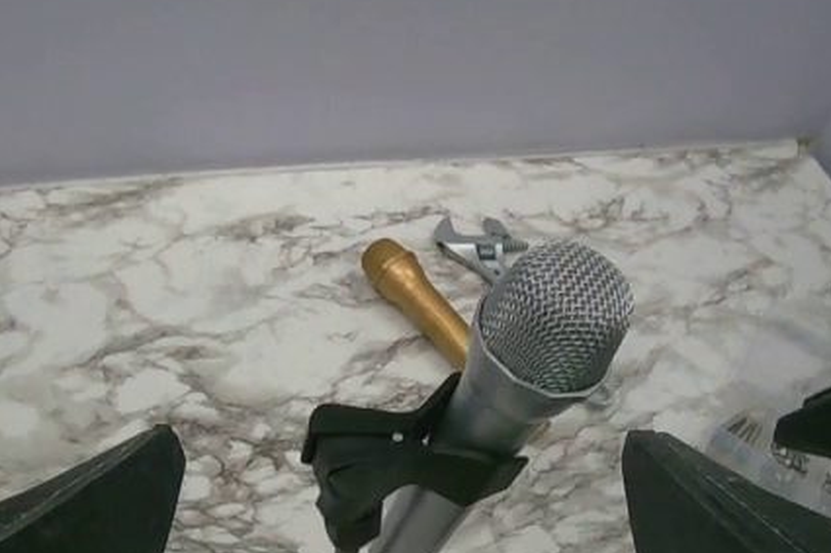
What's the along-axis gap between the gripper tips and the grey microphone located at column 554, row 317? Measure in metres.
Around 0.075 m forward.
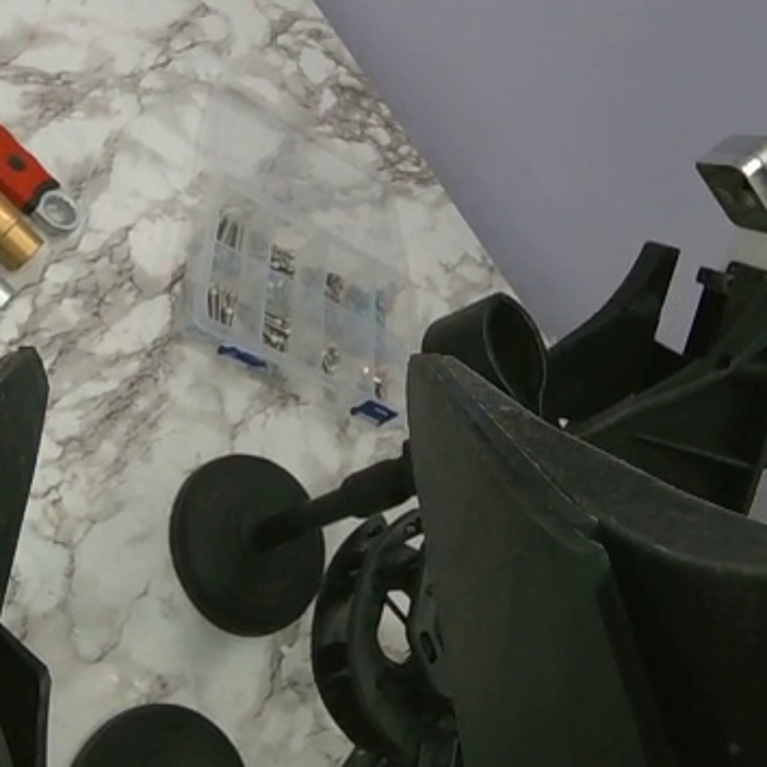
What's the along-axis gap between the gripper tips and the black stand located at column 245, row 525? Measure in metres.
Around 0.132 m forward.
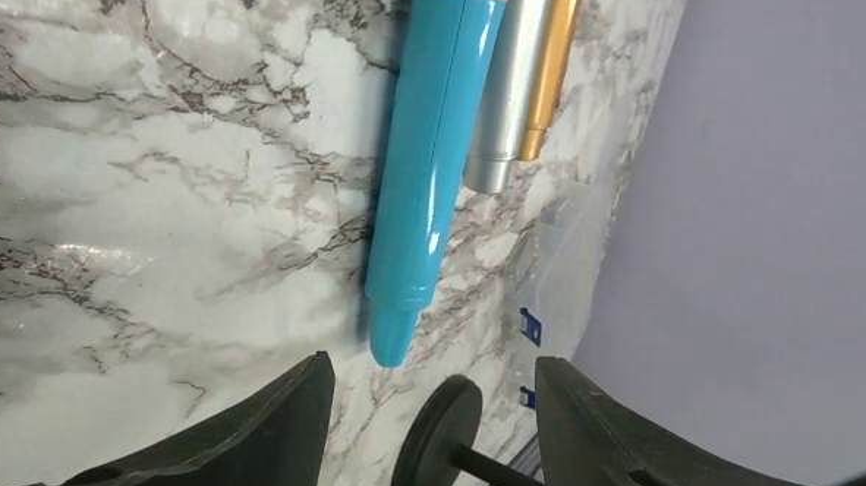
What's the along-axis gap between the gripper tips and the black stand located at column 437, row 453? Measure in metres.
Around 0.093 m forward.
